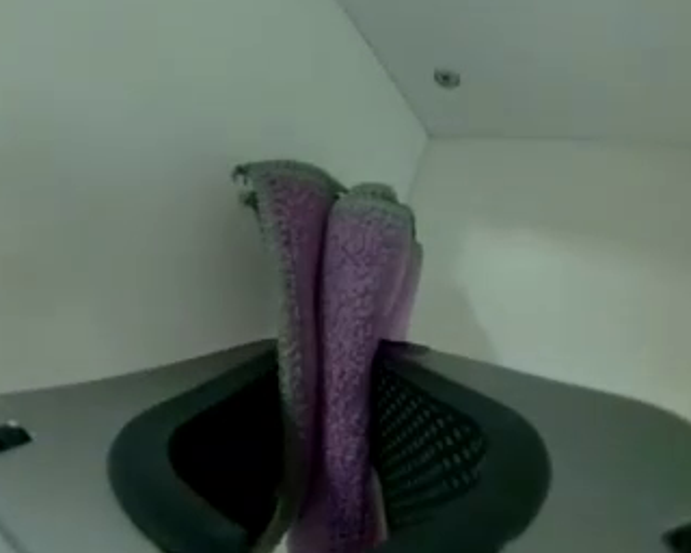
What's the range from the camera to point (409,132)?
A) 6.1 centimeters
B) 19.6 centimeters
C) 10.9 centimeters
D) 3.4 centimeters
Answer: B
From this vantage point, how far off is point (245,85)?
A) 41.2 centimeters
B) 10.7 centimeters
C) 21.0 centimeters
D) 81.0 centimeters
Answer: B
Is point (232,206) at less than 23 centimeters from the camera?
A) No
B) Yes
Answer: B
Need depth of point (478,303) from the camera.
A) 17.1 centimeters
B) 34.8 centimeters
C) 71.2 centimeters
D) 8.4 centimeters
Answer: A
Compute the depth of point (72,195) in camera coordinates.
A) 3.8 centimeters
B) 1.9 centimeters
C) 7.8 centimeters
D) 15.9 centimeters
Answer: C
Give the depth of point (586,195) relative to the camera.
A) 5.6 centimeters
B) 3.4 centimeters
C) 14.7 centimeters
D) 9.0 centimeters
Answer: C
